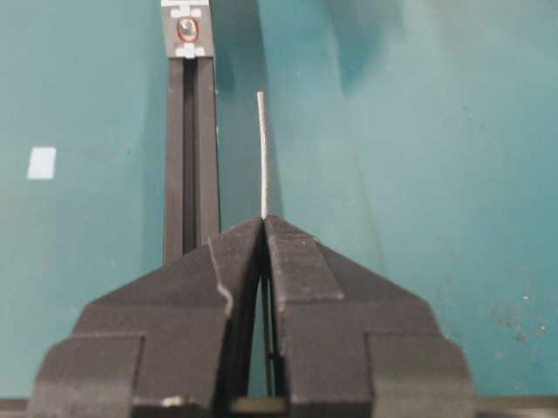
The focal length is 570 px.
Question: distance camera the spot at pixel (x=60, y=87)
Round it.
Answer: 11 inches

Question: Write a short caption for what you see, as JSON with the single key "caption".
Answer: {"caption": "Dark gripper fingers and a thin, pale rod above a teal surface"}

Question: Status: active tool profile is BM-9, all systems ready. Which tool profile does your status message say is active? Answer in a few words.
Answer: Tool profile BM-9

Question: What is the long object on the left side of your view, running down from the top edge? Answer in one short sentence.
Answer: It is a dark, grooved rail with a silver end piece at the top.

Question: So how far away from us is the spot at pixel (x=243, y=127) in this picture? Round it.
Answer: 11 inches

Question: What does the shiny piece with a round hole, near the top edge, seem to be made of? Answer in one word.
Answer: Metal

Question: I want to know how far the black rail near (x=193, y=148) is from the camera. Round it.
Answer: 9 inches

